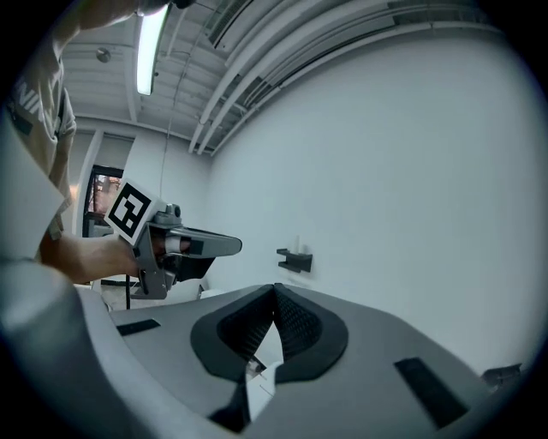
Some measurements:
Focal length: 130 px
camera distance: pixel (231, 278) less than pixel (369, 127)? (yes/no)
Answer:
no
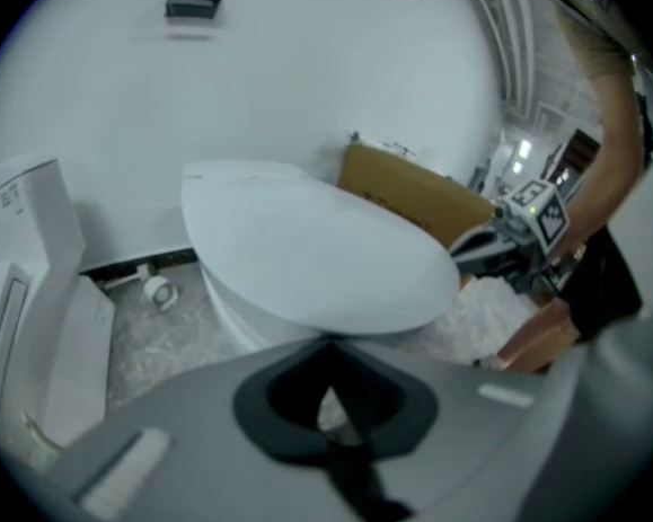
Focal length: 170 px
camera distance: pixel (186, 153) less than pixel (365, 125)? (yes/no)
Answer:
yes
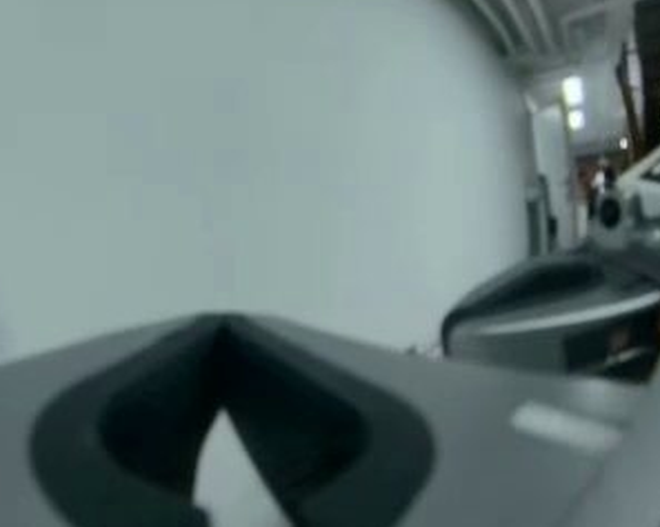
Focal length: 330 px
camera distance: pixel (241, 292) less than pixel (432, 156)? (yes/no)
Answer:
yes
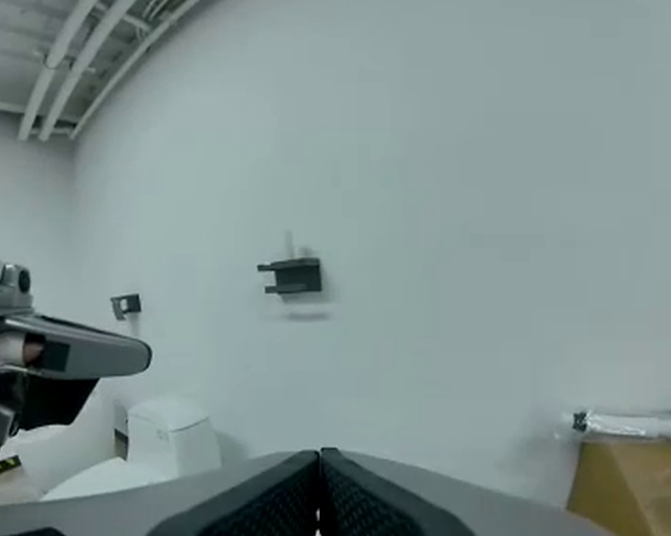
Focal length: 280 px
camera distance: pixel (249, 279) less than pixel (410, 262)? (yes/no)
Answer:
no
